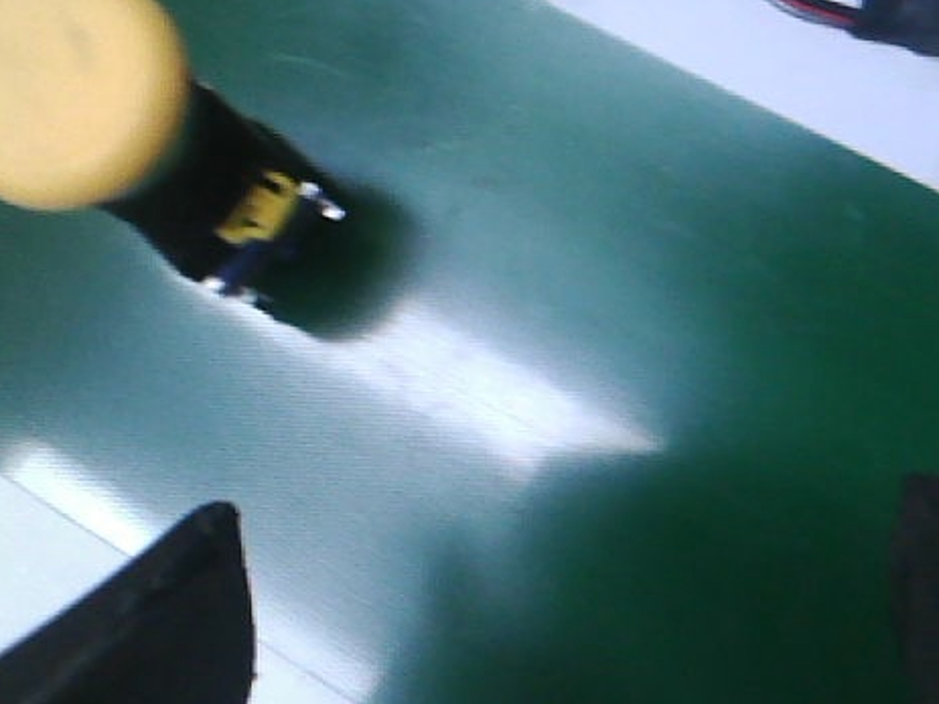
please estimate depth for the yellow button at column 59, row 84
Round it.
13 cm.
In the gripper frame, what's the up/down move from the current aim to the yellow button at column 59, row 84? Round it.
Up 5 cm.
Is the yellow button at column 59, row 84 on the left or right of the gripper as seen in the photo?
Left.
